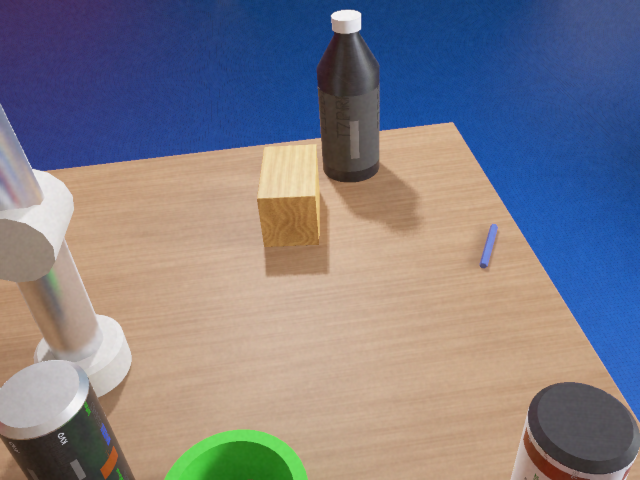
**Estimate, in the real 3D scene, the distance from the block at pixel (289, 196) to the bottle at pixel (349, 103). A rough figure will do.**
0.13m

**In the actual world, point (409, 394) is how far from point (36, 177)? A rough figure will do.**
0.32m

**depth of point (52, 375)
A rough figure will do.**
0.35m

